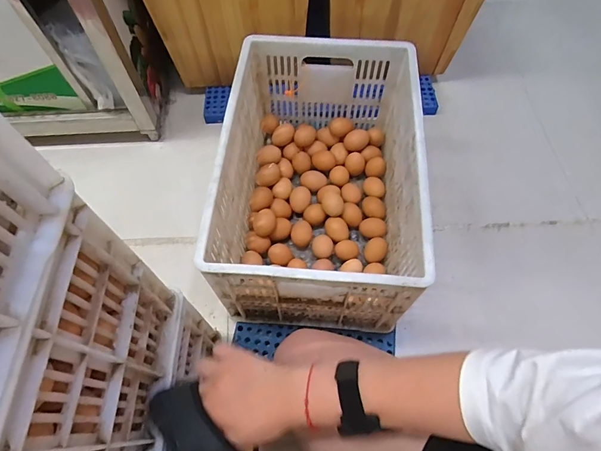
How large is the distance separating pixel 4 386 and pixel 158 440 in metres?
0.256

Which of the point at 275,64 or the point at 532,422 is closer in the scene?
the point at 532,422

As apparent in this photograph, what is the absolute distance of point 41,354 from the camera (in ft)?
0.777

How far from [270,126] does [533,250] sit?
24.25 inches

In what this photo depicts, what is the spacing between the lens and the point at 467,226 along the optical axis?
790 mm

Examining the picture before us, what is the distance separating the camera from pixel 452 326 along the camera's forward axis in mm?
720

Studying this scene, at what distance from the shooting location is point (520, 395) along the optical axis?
0.943 ft

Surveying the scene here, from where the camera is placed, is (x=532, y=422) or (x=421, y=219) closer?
(x=532, y=422)

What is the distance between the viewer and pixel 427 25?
828 millimetres

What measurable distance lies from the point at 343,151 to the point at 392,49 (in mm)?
219

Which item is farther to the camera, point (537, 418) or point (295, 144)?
point (295, 144)

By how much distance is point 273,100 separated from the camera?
78.1cm

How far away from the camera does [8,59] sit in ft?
2.467

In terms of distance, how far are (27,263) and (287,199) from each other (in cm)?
55.5

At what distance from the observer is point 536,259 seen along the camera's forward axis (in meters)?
0.787

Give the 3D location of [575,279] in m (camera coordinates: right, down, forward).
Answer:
(0.551, 0.108, 0.756)

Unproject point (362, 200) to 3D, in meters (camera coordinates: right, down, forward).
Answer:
(0.126, -0.050, 0.767)

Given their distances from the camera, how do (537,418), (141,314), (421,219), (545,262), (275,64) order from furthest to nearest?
(545,262), (275,64), (421,219), (141,314), (537,418)

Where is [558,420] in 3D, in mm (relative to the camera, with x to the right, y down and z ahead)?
(178, 135, 259)

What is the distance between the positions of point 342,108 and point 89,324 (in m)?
0.639

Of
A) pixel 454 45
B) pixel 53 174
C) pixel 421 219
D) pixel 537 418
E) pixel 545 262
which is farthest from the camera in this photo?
pixel 454 45

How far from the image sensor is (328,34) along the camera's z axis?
2.716 ft

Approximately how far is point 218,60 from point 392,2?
0.403 meters
